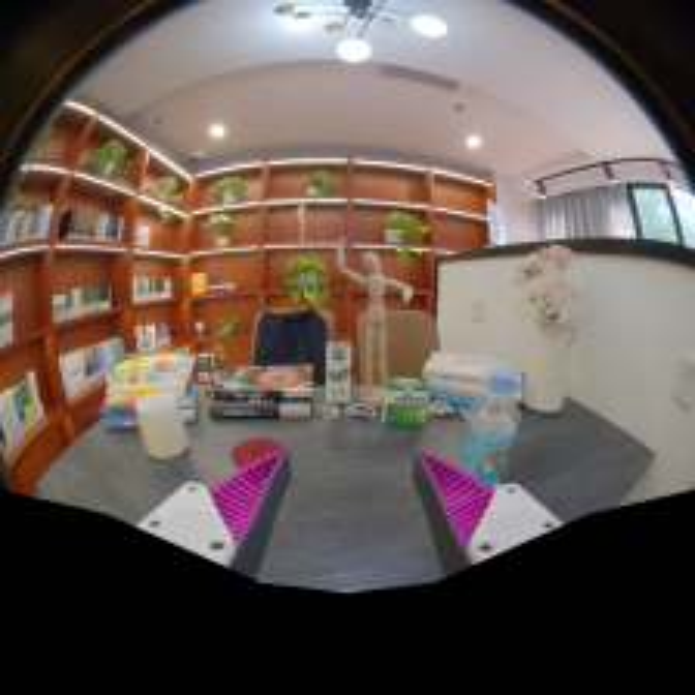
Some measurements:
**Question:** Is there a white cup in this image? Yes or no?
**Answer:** Yes.

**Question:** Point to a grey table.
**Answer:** (342, 513)

